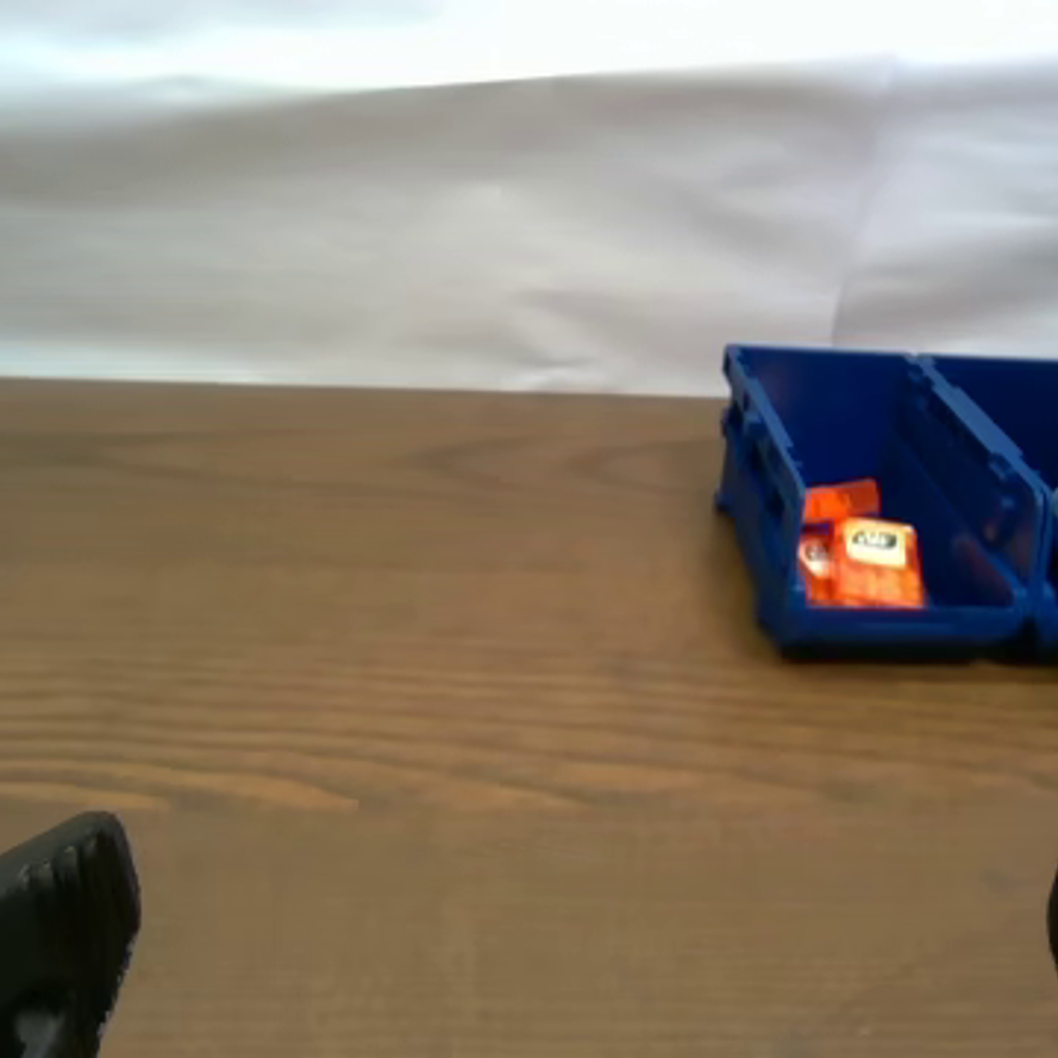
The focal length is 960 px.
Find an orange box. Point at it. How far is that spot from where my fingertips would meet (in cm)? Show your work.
Where the fingertips would meet: pixel (576, 884), depth ≈ 9.6 cm
Orange box: pixel (877, 545), depth ≈ 41.4 cm
Ahead = object depth - fingertip depth = 41.4 - 9.6 = 31.8 cm
Right of the fingertips ≈ 13.2 cm
Down from the fingertips ≈ -3.0 cm
Straight-line distance = sqrt(ahead^2 + right^2 + down^2) = sqrt(31.8^2 + 13.2^2 + (-3.0)^2) = 34.6 cm
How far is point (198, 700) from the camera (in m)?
0.360
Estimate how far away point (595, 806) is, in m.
0.327
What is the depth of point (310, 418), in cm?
57.3
